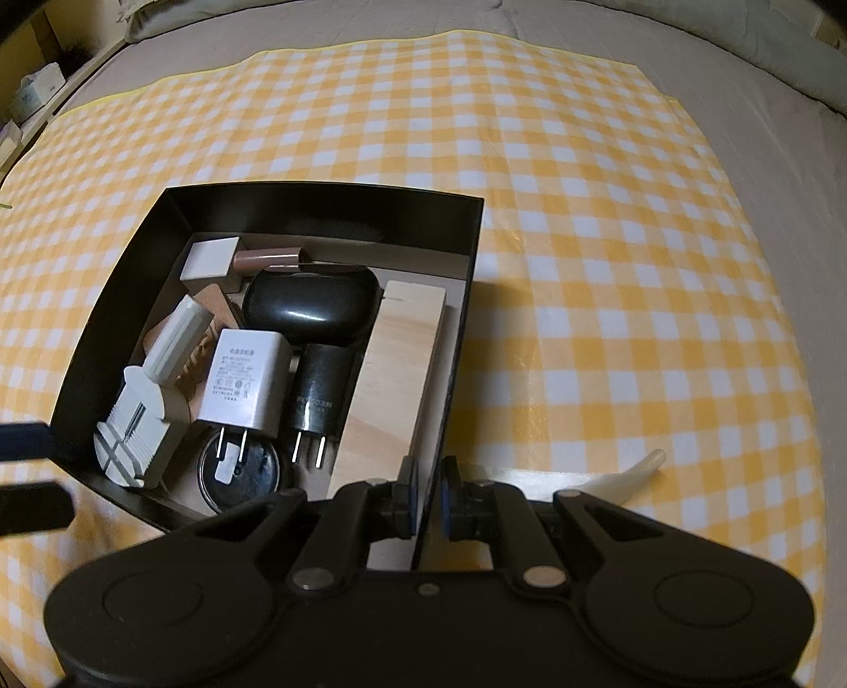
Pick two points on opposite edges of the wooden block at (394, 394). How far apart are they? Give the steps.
True size ≈ 3.3 cm
Opposite edges: (356, 384), (422, 402)
Size in pixels = √((422 − 356)² + (402 − 384)²) = 68 px
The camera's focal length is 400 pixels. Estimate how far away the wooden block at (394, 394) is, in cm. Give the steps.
Depth = focal length × true size / size in pixels = 400 × 3.3 / 68 = 19.4 cm
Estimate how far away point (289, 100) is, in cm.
31.4
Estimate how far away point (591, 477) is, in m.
0.179
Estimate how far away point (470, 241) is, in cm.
19.6
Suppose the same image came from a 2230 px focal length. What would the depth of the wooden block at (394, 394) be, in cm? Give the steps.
Depth = focal length × true size / size in pixels = 2230 × 3.3 / 68 = 108.2 cm
